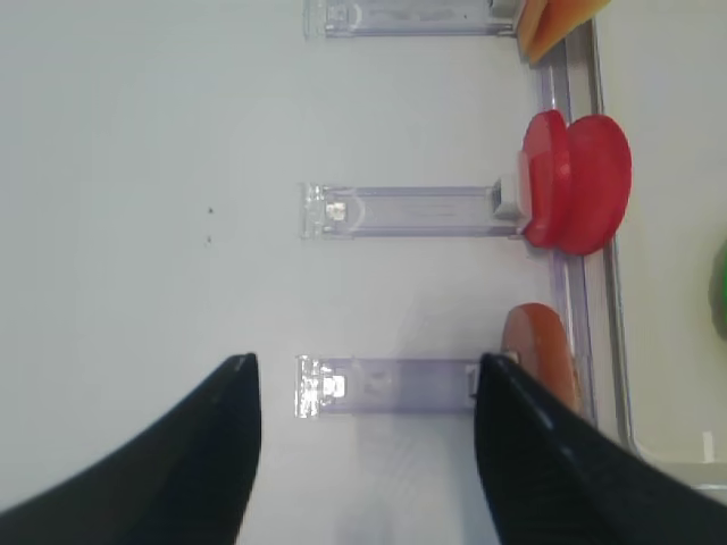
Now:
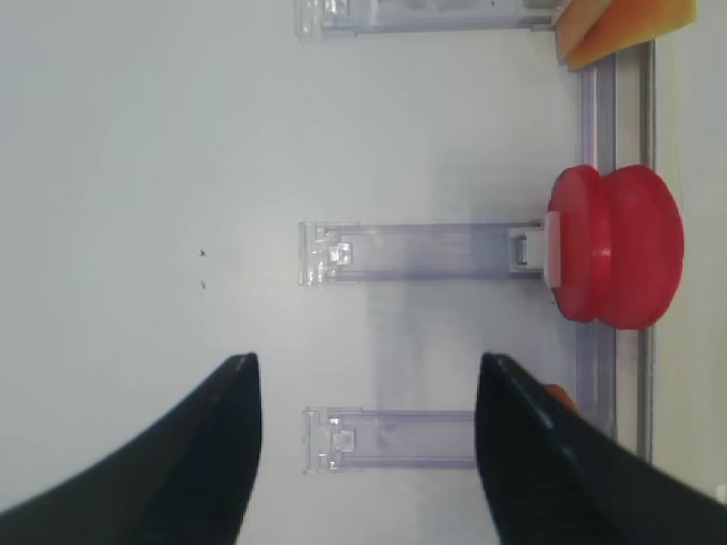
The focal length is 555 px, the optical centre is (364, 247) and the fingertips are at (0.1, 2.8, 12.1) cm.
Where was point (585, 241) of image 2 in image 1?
[550, 175]
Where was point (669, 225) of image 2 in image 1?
[621, 156]
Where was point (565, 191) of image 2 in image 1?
[533, 135]
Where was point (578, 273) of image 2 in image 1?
[545, 205]
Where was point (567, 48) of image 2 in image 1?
[527, 39]
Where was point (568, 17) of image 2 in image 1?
[525, 15]
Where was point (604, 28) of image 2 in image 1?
[553, 16]
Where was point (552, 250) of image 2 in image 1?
[523, 186]
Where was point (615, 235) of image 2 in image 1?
[575, 169]
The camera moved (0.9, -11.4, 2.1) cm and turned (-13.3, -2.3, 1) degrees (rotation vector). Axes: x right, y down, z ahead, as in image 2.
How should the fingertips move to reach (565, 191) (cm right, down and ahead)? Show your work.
In image 1: (533, 135)
Lens distortion: small
Without the rotation = (533, 135) rotated by (13.3, 2.3, -1) degrees = (569, -15)
Parallax in y = -15 - 191 = -206 px
Pixels from centre = -15 - 247 = -262 px
Depth = (focal length × move down - pixels from centre × move ahead) / parallax = (555 × (-11.4) - (-262) × 2.1) / (-206) = (-6327 - (-550.2)) / (-206) = -5776.8 / (-206) = 28.0 cm
Right of the camera = (x - centre x) × depth / focal length = (565 - 364) × 28.0 / 555 = 10.1 cm
Down from the camera = (y - centre y) × depth / focal length = (191 - 247) × 28.0 / 555 = -2.8 cm
From the fingertips = (right, down, depth) - fingertips = (10.1, -2.8, 28.0) - (0.1, 2.8, 12.1) = (10.0, -5.6, 15.9) cm
Would closing now pinch that exact spot? no
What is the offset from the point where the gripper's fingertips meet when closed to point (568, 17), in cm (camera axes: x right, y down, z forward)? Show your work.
In image 1: (525, 15)
Lens distortion: small
Without the rotation = (525, 15) rotated by (13.3, 2.3, -1) degrees = (568, -164)
Parallax in y = -164 - 17 = -181 px
Pixels from centre = -164 - 247 = -411 px
Depth = (focal length × move down - pixels from centre × move ahead) / parallax = (555 × (-11.4) - (-411) × 2.1) / (-181) = (-6327 - (-863.1)) / (-181) = -5463.9 / (-181) = 30.2 cm
Right of the camera ≈ 11.0 cm
Down from the camera ≈ -12.4 cm
From the fingertips = (right, down, depth) - fingertips = (11.0, -12.4, 30.2) - (0.1, 2.8, 12.1) = (10.9, -15.2, 18.1) cm
Would closing now pinch that exact spot? no
